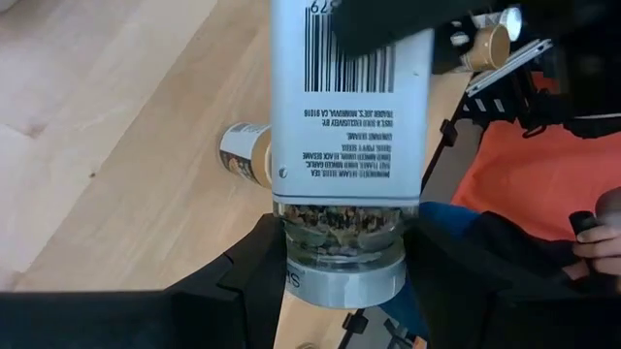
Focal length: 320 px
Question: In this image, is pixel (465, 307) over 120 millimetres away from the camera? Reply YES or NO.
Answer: NO

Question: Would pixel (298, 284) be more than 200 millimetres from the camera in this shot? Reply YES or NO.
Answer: NO

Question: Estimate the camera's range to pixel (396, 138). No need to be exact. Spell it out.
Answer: Eighty-four millimetres

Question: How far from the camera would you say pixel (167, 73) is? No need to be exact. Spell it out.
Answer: Two hundred eighty-eight millimetres

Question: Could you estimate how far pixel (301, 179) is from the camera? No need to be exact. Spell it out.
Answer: Eighty-eight millimetres

